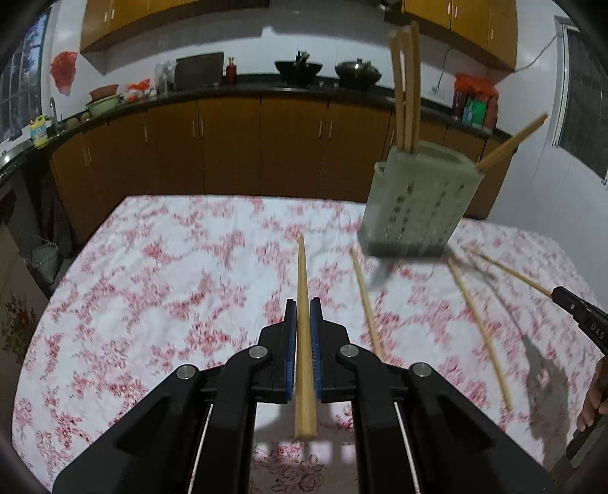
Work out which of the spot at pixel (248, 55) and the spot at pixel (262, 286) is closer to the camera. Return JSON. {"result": "spot at pixel (262, 286)"}
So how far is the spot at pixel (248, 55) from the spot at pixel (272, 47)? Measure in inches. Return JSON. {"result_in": 7.4}
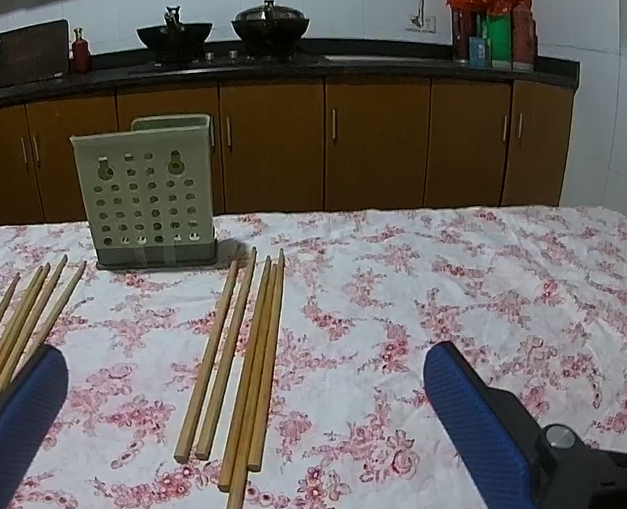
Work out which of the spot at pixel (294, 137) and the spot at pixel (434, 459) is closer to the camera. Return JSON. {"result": "spot at pixel (434, 459)"}
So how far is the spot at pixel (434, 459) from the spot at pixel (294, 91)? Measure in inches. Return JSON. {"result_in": 54.6}
